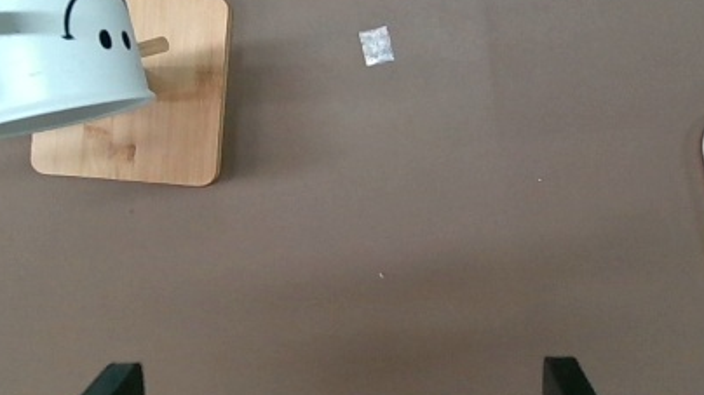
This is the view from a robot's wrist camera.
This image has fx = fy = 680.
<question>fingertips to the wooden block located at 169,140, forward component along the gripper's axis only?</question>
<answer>409 mm</answer>
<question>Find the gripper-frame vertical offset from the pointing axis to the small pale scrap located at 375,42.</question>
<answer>Up by 92 mm</answer>
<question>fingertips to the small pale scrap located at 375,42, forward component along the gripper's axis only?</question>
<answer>414 mm</answer>
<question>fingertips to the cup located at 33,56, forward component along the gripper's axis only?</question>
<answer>132 mm</answer>
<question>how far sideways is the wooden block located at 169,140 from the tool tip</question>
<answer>Left by 177 mm</answer>
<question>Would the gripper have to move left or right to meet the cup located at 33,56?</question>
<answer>Left</answer>
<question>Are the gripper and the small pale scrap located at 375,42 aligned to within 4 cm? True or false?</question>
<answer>False</answer>
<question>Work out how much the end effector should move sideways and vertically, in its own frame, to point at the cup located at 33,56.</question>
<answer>Left by 144 mm and up by 79 mm</answer>
